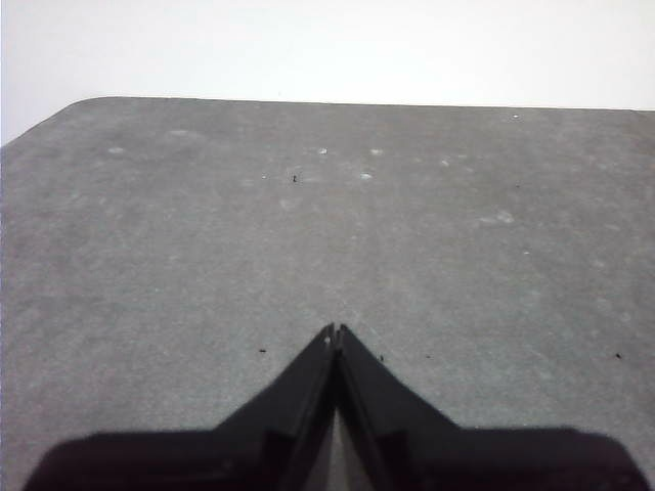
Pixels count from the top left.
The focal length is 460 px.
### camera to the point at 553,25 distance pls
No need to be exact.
about 656 mm

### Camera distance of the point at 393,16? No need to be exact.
about 650 mm

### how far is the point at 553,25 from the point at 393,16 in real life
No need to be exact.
about 225 mm

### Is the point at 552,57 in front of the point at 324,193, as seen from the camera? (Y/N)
N

